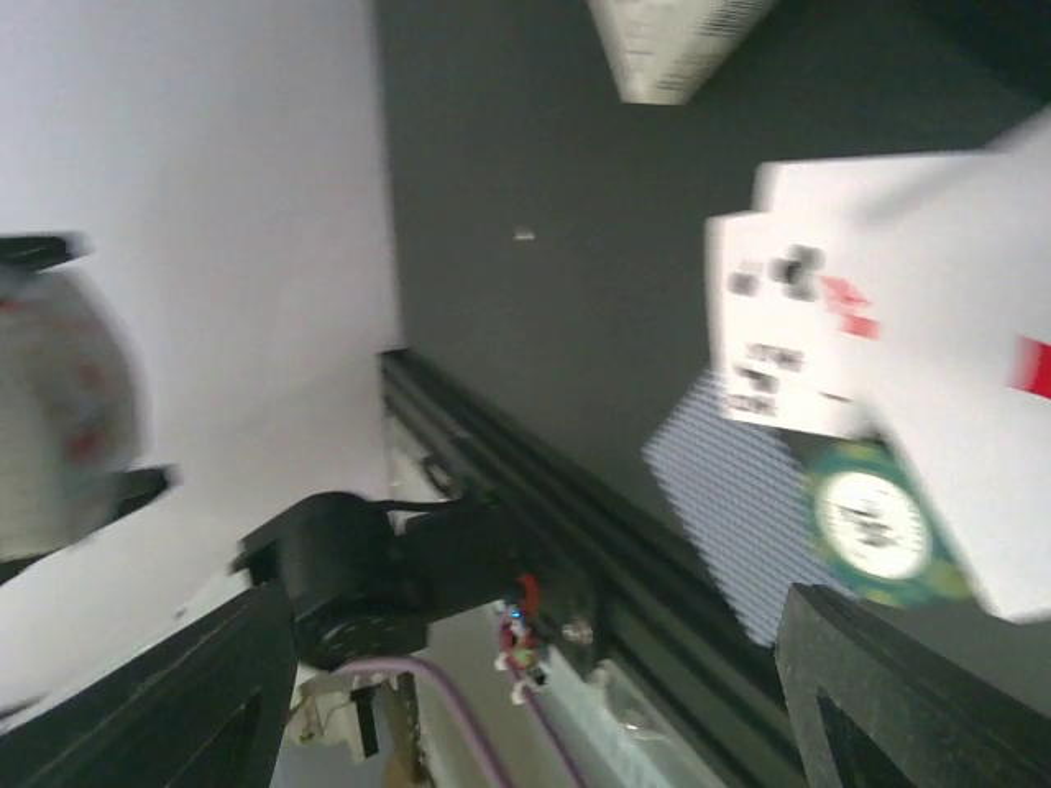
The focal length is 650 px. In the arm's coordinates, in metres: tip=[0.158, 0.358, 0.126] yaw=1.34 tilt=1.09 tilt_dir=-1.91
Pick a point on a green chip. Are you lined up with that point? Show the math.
Green chip: at (874, 526)
Going straight down, the gripper lands at: (933, 477)
Error right in the image ≈ -0.010 m
Error up in the image ≈ -0.018 m
Image right, in the arm's axes = (cos(yaw), sin(yaw)) = (cos(1.34), sin(1.34)) = (0.229, 0.973)
Image up, in the arm's axes = (-sin(yaw), cos(yaw)) = (-0.973, 0.229)
Move = error right · image right + error up · image up = -0.010 · (0.229, 0.973) + (-0.018) · (-0.973, 0.229) = (0.015, -0.014) m
Goal = tip + move = (0.158, 0.358) + (0.015, -0.014) = (0.173, 0.344) m
Length of the move = √(0.015² + (-0.014)²) = 0.021 m
Lined up (within 0.02 m)? 0.021 ≥ 0.02, so no
